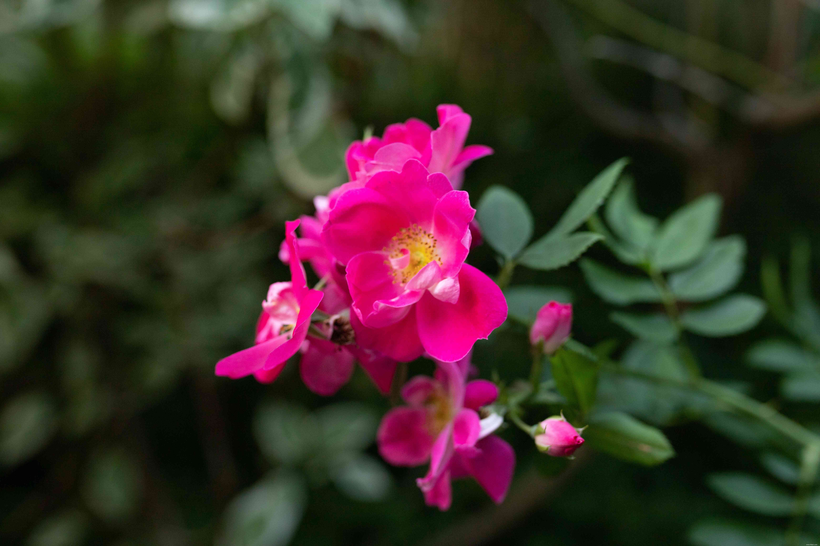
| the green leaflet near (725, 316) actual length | 1.2 inches |
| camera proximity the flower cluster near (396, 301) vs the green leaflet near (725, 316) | the flower cluster |
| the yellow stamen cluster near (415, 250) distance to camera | 7.9 inches |
